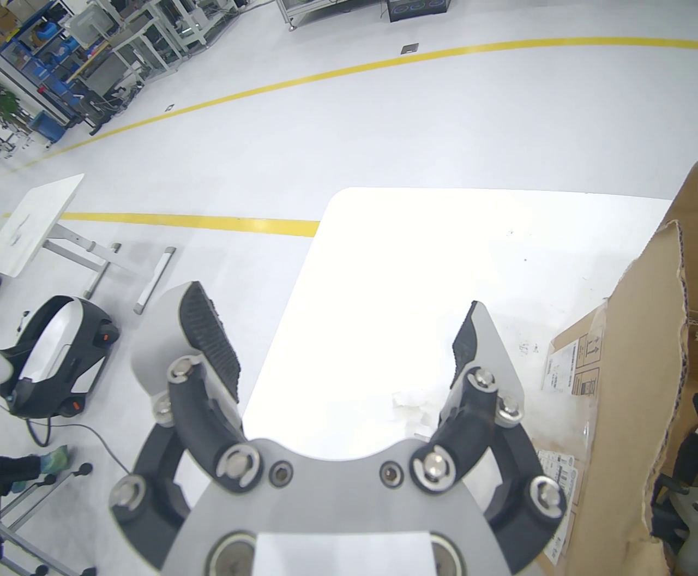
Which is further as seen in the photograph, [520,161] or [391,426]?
[520,161]

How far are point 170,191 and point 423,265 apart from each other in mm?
2279

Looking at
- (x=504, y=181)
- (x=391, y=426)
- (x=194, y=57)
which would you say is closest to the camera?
(x=391, y=426)

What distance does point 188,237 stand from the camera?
1.700 metres

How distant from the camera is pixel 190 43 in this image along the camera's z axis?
3.240 m

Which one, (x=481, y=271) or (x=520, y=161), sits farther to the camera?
(x=520, y=161)

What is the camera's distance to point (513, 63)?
4.666 ft

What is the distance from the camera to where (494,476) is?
1.020 feet

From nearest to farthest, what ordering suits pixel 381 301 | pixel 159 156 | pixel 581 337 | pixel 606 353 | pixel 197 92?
pixel 606 353
pixel 581 337
pixel 381 301
pixel 159 156
pixel 197 92

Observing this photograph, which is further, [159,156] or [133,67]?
[133,67]

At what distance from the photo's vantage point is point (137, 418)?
1.241m

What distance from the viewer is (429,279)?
0.437 metres

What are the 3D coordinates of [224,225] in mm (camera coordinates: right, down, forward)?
(-725, -415, 1629)

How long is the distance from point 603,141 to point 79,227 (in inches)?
154.49

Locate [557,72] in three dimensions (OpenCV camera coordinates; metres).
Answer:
(1.210, -1.210, 1.299)

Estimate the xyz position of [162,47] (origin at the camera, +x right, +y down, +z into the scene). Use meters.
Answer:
(-2.481, -3.401, 3.321)

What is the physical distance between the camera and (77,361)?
1298 millimetres

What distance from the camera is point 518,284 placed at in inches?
15.27

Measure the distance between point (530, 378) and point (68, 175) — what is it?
490.4cm

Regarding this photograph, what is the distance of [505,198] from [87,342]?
1960 millimetres

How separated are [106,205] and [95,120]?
226.2 cm

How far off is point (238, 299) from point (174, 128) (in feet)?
7.569

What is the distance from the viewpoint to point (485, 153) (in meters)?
1.238
